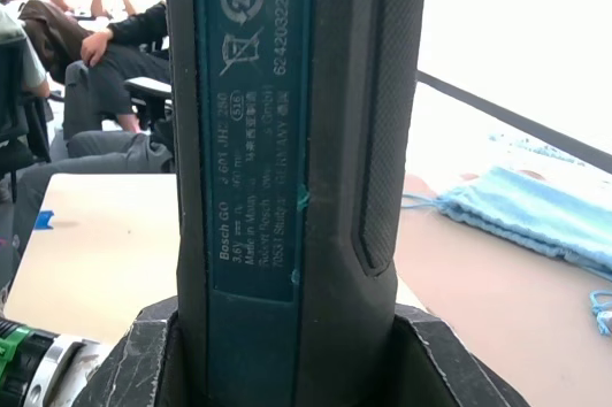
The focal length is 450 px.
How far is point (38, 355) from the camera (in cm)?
22.9
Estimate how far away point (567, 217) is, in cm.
59.7
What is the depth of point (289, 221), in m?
0.061
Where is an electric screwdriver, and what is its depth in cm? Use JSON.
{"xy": [295, 77], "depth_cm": 5.7}
